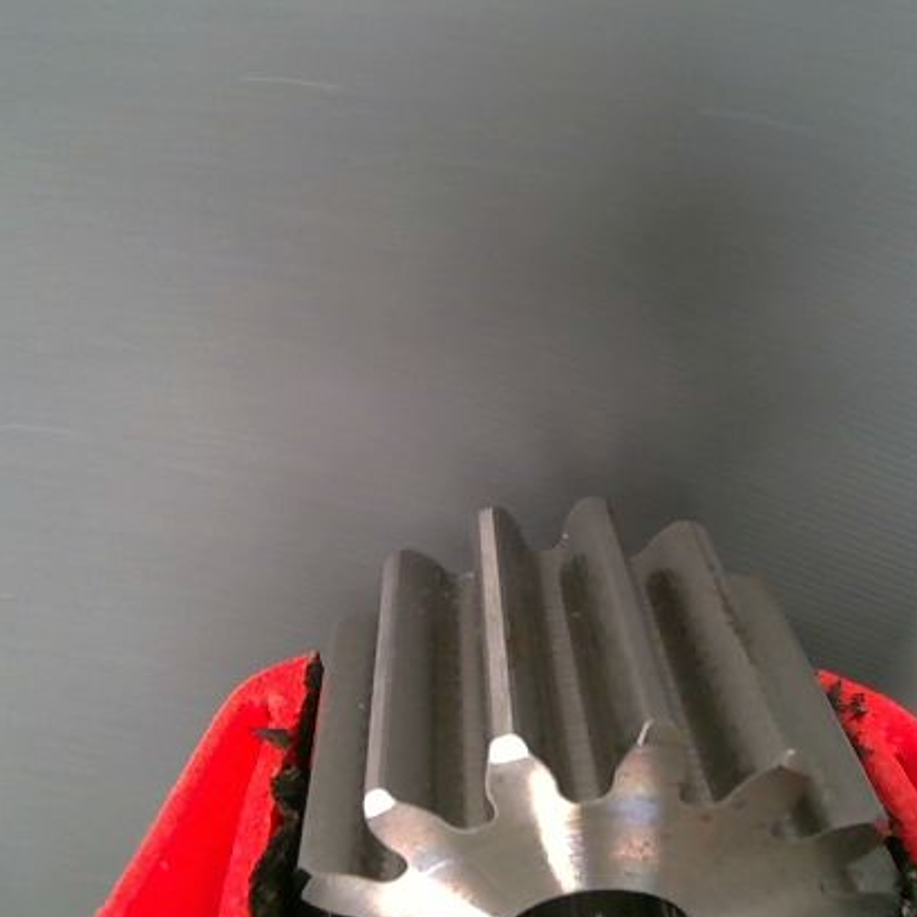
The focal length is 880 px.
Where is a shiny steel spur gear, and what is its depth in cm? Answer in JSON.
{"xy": [593, 801], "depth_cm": 6.5}
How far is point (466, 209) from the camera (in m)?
0.117
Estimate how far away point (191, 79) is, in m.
0.113
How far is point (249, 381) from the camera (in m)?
0.125
